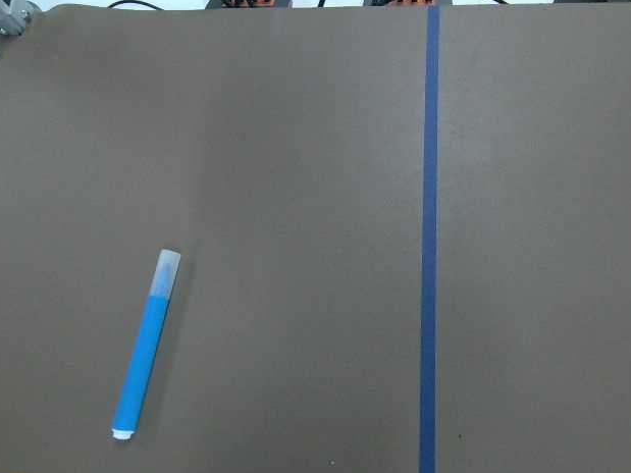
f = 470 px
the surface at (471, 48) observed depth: 39 centimetres
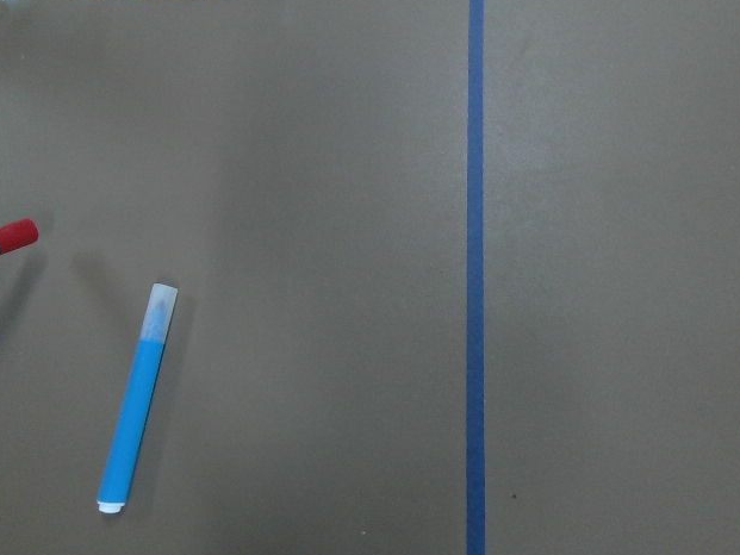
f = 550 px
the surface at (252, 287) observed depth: 35 centimetres
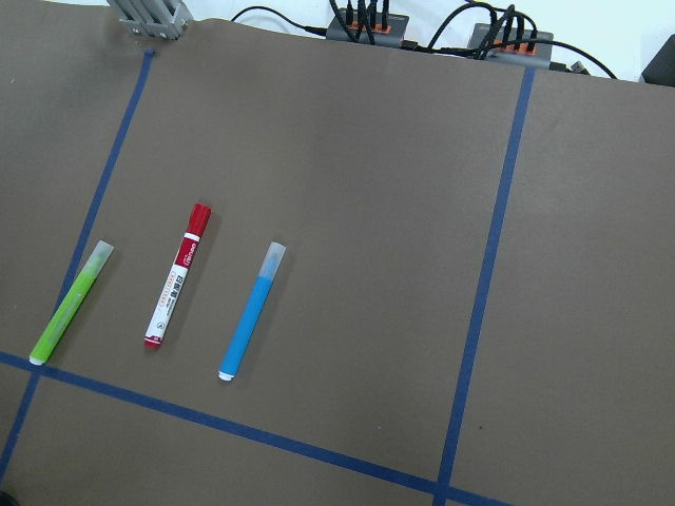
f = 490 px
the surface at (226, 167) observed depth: 50 centimetres
